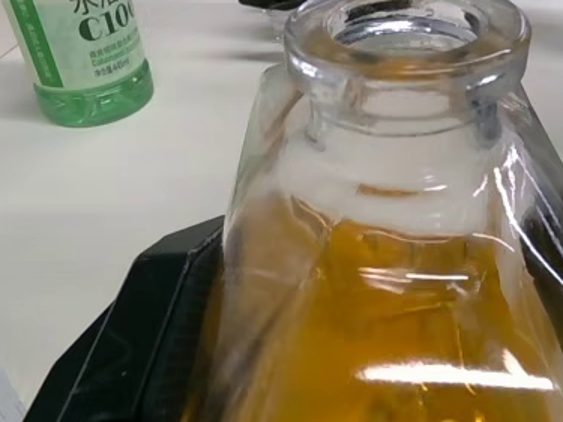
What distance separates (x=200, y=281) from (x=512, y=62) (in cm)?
5.2

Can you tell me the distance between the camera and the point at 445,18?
0.083 m

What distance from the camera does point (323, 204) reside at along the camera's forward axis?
83 mm

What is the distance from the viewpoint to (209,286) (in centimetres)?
7.7

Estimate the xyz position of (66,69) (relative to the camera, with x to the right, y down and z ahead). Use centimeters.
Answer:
(-11.1, -7.4, 31.6)

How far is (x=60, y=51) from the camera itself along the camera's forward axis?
1.017 ft

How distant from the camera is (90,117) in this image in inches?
13.12

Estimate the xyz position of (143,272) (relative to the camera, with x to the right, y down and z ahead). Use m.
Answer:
(-0.017, 0.007, 0.075)

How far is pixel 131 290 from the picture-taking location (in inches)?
2.86

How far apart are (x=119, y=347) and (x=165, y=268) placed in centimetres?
1.2

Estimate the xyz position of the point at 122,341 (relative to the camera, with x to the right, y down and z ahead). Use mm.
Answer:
(-17, 14, 67)

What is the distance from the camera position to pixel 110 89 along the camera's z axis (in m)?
0.325

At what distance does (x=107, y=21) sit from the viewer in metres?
0.304

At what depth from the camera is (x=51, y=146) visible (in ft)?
1.070
